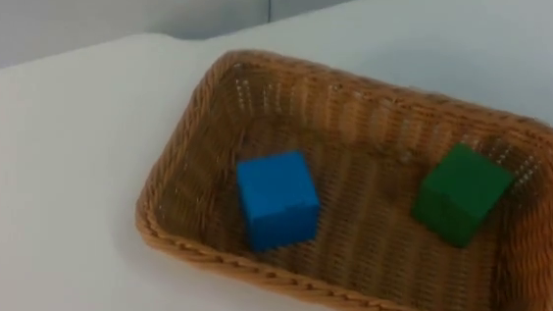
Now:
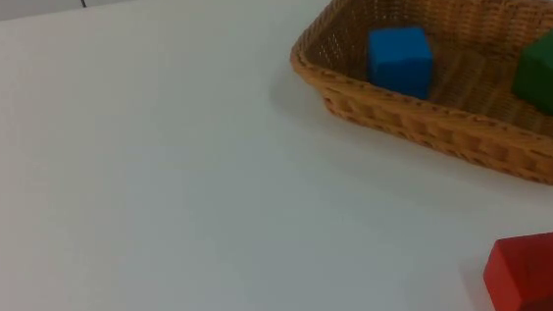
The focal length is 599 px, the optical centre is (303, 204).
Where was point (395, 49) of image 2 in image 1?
[272, 193]
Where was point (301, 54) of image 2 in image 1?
[150, 216]
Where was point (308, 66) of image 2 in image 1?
[161, 236]
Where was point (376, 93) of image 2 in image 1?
[253, 273]
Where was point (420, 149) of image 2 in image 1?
[312, 306]
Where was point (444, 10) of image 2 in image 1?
[325, 106]
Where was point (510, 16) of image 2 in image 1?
[403, 117]
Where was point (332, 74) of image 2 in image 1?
[194, 247]
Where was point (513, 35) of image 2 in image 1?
[407, 137]
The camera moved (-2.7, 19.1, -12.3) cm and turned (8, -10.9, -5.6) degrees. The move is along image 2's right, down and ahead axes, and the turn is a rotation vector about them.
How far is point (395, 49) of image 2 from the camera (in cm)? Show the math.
Same point in image 1: (272, 193)
Lens distortion: small
With the camera's turn undone = (272, 193) rotated by (-8, 10.9, 5.6) degrees = (384, 280)
Shift in y = 280 − 49 = 231 px
Pixels from centre = 280 − 204 = 76 px
Depth = (focal length × move down − pixels from centre × move ahead) ÷ shift = (599 × 19.1 − 76 × (-12.3)) ÷ 231 = (11440.9 − (-934.8)) ÷ 231 = 12375.7 ÷ 231 = 53.6 cm
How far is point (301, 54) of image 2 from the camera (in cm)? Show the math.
Same point in image 1: (150, 216)
Lens distortion: small
With the camera's turn undone = (150, 216) rotated by (-8, 10.9, 5.6) degrees = (262, 290)
Shift in y = 290 − 54 = 236 px
Pixels from centre = 290 − 204 = 86 px
Depth = (focal length × move down − pixels from centre × move ahead) ÷ shift = (599 × 19.1 − 86 × (-12.3)) ÷ 236 = (11440.9 − (-1057.8)) ÷ 236 = 12498.7 ÷ 236 = 53.0 cm
